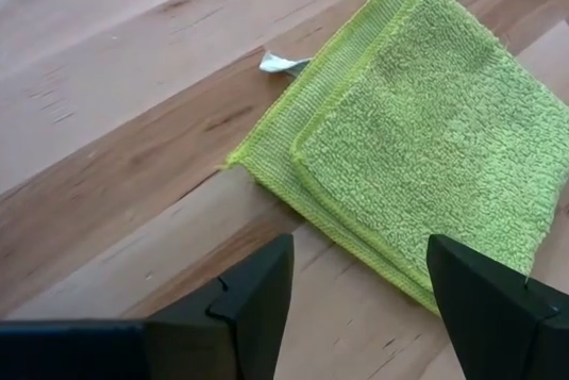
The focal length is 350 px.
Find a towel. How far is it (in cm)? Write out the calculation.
Location: (414, 144)
Endpoints: (314, 58), (536, 247)
Size in the image = √((536 − 314)² + (247 − 58)²) = 292 px
True size ≈ 15.3 cm
Distance = focal length × true size ÷ size in the image = 350 × 15.3 ÷ 292 = 18.3 cm
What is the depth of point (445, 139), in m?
0.18
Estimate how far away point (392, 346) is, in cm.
17.0
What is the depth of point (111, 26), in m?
0.16
